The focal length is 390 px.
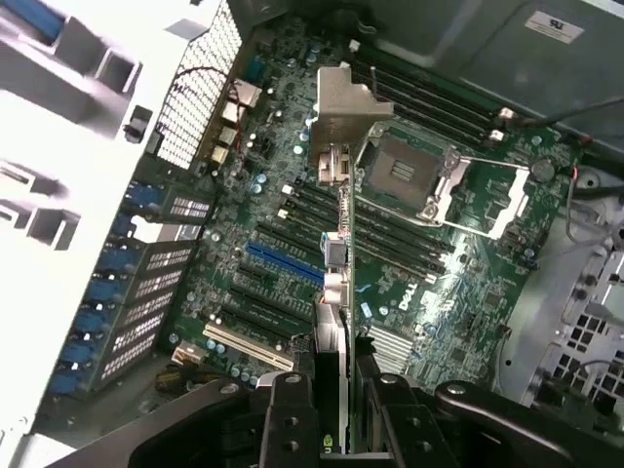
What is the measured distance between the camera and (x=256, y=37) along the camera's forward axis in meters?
0.317

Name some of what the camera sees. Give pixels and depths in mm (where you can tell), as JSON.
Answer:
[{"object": "gpu", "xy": [334, 253]}, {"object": "motherboard", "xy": [292, 155], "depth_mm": 344}]

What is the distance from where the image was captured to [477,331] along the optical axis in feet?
1.134

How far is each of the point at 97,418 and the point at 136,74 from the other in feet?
0.873

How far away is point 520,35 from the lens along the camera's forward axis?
25.1cm

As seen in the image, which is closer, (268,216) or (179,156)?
(179,156)

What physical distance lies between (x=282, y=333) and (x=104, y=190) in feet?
0.660

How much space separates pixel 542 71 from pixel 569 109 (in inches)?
2.13

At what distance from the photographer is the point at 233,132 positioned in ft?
1.078

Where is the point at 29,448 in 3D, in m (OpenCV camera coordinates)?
(-0.152, 0.113, 0.206)

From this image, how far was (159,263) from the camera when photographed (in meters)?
0.275

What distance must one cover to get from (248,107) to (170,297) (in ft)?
0.578

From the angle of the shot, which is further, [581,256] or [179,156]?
[581,256]

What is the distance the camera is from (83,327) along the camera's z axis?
0.227 metres

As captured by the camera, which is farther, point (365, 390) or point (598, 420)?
point (598, 420)

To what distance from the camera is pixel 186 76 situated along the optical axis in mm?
241

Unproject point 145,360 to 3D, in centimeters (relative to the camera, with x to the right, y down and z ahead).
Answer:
(-14.1, 10.4, 32.5)

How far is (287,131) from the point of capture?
344mm
